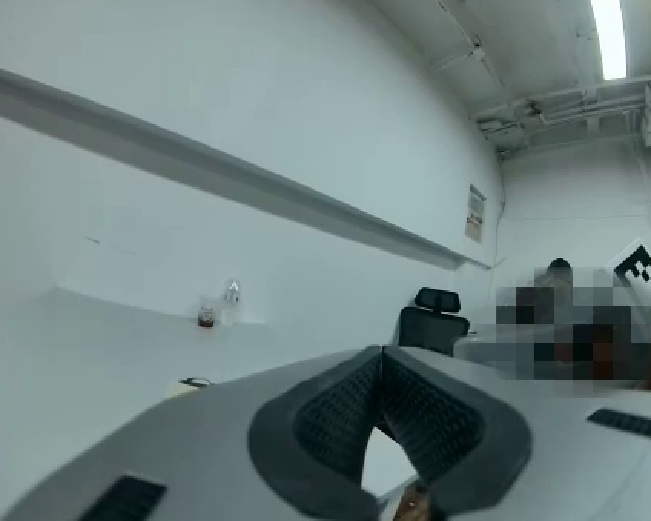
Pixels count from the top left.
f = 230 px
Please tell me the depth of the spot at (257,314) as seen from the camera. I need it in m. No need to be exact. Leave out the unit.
1.19

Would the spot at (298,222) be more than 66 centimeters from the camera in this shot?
Yes.

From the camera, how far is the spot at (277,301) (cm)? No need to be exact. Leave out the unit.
123

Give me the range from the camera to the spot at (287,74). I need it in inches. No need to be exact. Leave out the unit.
38

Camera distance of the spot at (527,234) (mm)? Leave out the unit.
1960

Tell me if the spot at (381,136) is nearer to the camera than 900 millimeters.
No.

